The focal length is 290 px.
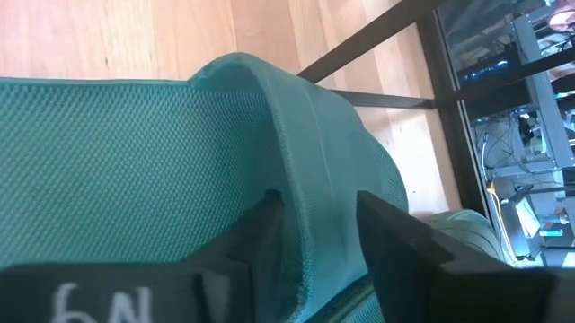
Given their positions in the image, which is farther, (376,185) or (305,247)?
(376,185)

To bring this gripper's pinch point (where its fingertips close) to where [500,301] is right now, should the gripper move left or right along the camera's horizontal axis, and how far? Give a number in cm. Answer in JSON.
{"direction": "right", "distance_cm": 2.3}

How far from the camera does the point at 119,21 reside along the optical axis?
0.14 m

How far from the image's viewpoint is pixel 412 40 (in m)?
0.32

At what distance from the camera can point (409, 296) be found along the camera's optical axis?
71 millimetres

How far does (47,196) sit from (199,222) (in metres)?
0.05

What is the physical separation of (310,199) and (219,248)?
0.04 meters

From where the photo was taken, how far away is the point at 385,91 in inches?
10.55

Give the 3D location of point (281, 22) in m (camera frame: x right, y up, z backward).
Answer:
(-0.003, 0.097, -0.202)

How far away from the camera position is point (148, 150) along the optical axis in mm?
105

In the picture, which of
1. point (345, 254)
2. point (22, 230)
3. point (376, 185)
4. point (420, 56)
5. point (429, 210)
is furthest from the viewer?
point (420, 56)

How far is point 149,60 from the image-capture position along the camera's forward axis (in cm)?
14.0

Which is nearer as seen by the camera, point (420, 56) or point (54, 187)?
point (54, 187)

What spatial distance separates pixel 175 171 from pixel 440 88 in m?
0.31

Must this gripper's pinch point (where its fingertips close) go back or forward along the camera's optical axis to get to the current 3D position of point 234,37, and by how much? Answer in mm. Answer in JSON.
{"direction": "forward", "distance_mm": 65}

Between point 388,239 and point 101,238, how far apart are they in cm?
9.1

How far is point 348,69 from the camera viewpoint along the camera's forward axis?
23.8cm

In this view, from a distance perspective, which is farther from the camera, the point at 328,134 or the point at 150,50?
the point at 150,50

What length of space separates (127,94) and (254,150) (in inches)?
2.02

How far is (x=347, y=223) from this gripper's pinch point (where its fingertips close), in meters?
0.02

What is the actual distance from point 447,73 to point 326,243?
0.29m

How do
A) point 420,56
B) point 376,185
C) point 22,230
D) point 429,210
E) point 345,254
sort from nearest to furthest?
1. point 22,230
2. point 345,254
3. point 376,185
4. point 429,210
5. point 420,56

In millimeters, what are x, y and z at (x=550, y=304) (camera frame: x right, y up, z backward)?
(34, -19, -38)

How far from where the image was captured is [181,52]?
0.494ft

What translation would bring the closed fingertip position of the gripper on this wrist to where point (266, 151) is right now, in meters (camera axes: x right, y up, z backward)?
(-0.019, 0.023, -0.012)

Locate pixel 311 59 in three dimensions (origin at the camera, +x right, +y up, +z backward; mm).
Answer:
(19, 75, -213)

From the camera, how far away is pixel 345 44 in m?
0.14
